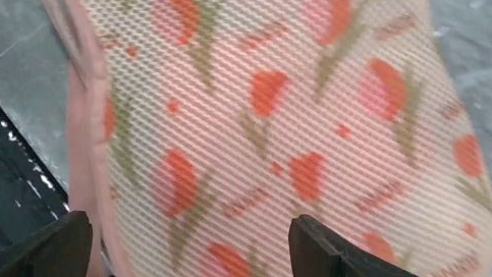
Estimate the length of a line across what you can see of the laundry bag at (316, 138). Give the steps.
Physical size ≈ 20.1 cm
Endpoints: (69, 181), (466, 113)
Size in pixels = sqrt((466 - 69)^2 + (181 - 113)^2) = 403 px
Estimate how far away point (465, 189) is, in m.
0.20
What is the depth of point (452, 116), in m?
0.21
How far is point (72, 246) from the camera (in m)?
0.13
